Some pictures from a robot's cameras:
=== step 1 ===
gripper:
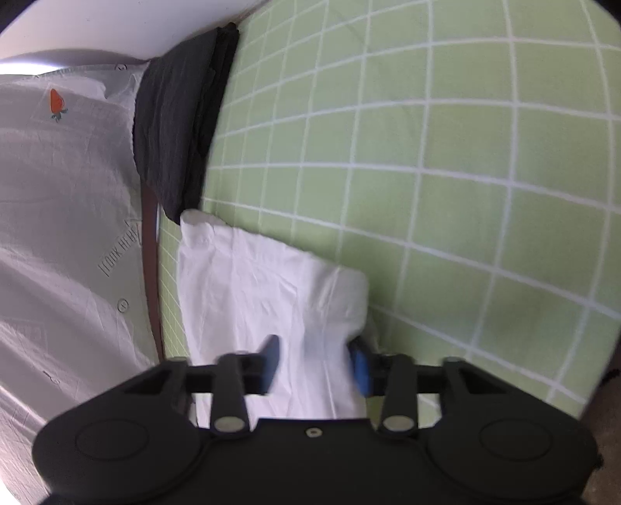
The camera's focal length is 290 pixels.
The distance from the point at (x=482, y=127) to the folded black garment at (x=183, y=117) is 31.7 centimeters.
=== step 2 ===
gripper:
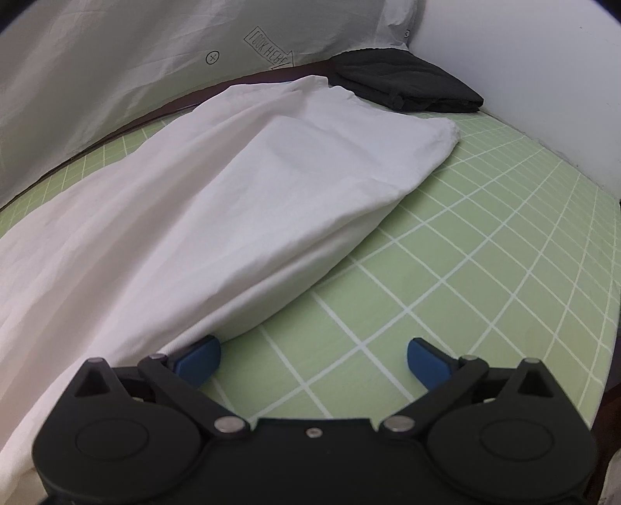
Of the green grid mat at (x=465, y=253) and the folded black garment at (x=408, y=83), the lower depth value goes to the green grid mat.
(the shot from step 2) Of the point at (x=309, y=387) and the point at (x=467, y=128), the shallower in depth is the point at (x=309, y=387).
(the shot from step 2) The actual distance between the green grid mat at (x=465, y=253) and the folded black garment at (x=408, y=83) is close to 37.4 centimeters.
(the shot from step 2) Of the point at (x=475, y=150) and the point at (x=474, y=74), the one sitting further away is the point at (x=474, y=74).
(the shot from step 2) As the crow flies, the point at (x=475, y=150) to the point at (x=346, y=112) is 18.4 centimeters.
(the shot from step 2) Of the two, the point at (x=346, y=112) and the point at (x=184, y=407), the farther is the point at (x=346, y=112).
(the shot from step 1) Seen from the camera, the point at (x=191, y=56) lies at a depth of 26.0 centimeters.
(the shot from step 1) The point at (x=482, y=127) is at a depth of 10.2 centimeters.
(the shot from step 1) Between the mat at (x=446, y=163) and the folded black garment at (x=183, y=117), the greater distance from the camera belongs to the folded black garment.
